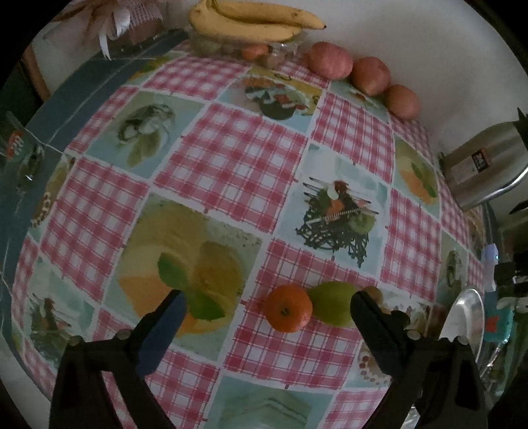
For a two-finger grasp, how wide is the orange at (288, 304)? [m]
That'd be about 0.034 m.

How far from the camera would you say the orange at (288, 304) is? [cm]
Approximately 13.5 cm.

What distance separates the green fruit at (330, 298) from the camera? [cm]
It's roughly 14.3 cm from the lens.

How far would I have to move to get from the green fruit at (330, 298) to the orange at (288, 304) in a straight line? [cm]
I'd say 3.4 cm.

